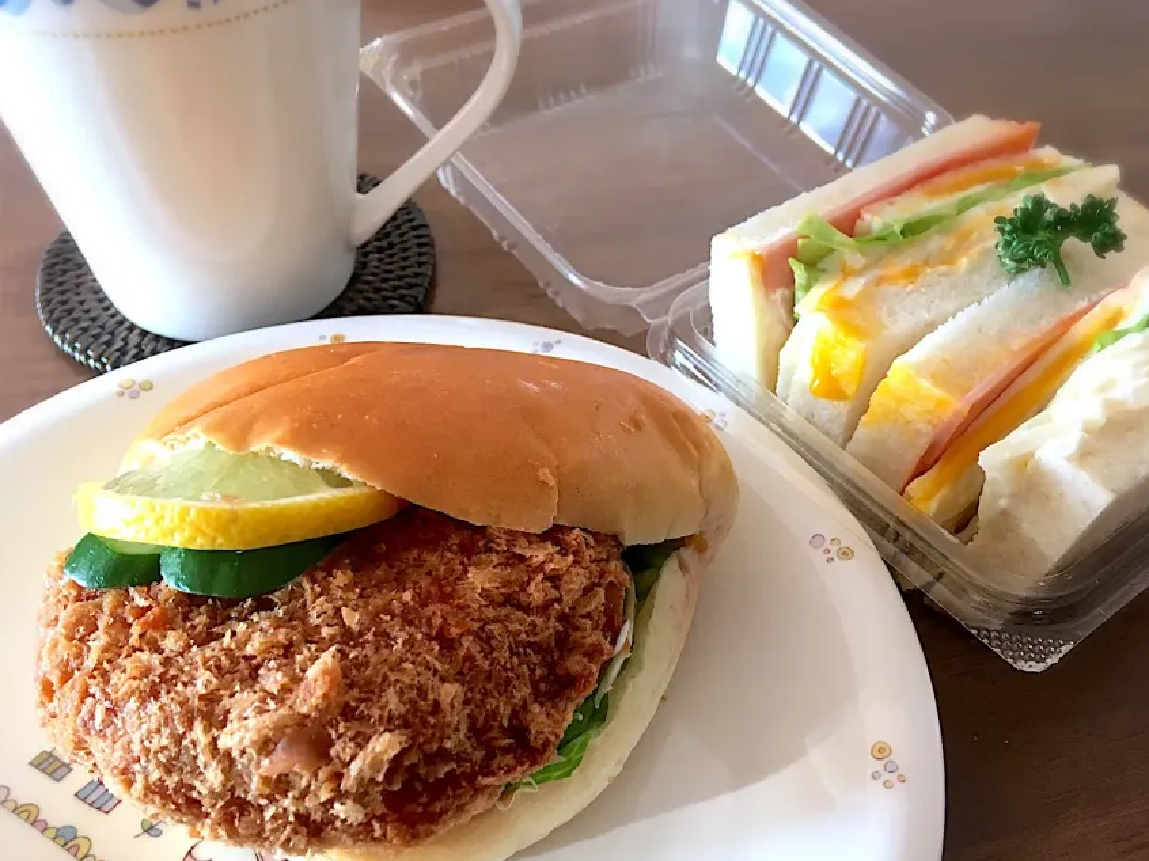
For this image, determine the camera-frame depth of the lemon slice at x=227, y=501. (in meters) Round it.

The depth is 0.25 m.

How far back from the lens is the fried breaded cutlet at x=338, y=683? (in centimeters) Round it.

About 25 cm.

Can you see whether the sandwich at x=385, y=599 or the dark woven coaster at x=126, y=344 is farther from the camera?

Probably the dark woven coaster.

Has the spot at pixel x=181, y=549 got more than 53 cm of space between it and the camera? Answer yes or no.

No.

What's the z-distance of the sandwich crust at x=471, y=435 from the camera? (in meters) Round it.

I'd say 0.27 m.

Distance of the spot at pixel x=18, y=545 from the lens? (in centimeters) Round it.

Somewhere near 31 cm.

